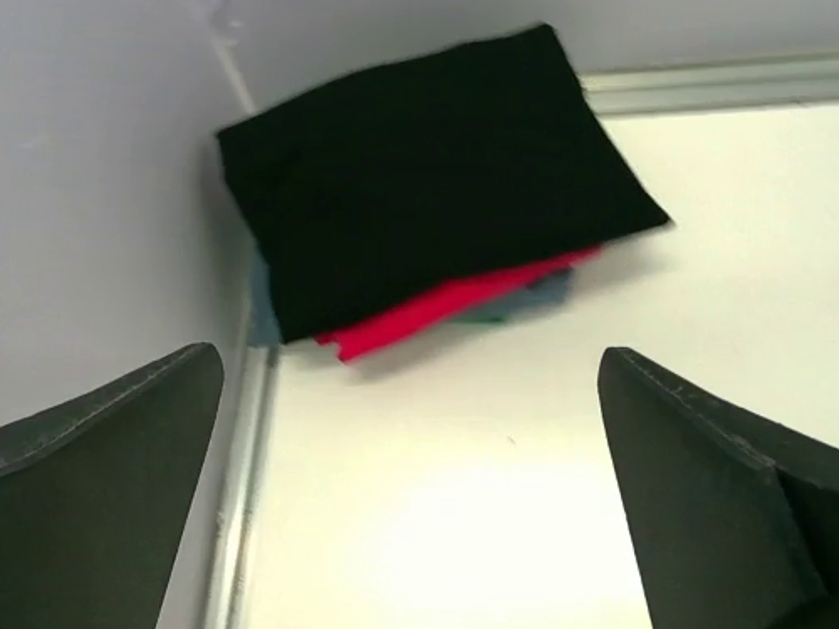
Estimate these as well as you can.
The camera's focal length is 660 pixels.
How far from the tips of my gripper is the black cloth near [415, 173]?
371 mm.
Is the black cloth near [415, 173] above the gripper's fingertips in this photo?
Yes.
